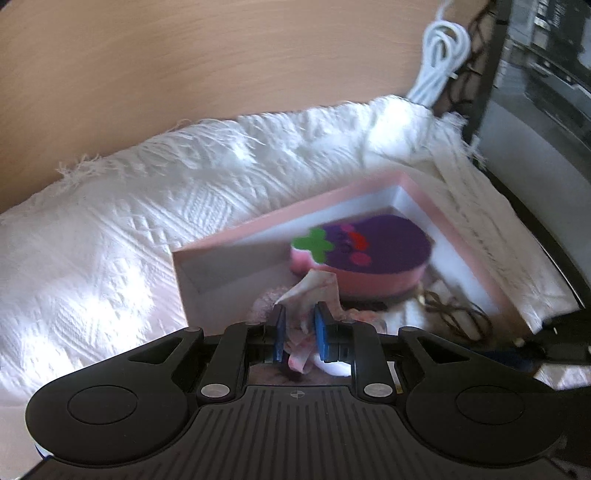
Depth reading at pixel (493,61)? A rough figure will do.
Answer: 20 centimeters.
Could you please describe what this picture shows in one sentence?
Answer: A black gripper is positioned over an open pink-edged box containing a purple and pink item and some crumpled soft material, set on a white textured cloth.
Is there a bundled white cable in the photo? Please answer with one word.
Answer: Yes
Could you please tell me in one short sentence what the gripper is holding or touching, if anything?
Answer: The gripper seems to be holding a pale pink, crumpled piece of soft material.
